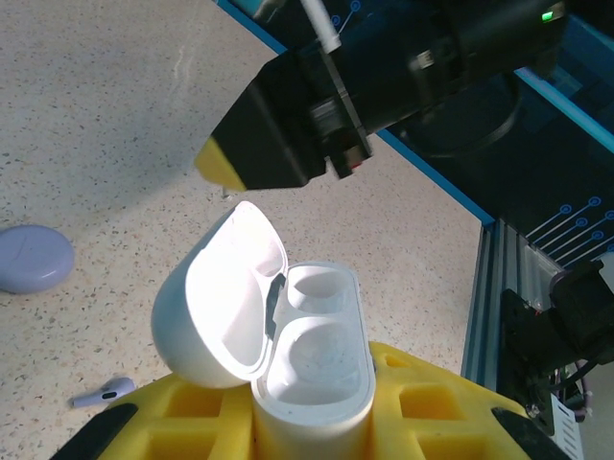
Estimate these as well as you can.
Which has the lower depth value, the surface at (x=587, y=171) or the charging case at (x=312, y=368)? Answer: charging case at (x=312, y=368)
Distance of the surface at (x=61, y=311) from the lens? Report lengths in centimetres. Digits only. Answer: 24.7
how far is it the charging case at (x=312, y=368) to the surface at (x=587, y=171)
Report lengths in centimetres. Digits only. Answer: 73.1
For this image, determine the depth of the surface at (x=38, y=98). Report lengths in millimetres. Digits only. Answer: 347
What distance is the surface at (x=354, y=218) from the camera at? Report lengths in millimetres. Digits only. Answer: 479
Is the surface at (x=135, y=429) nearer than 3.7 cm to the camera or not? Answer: No
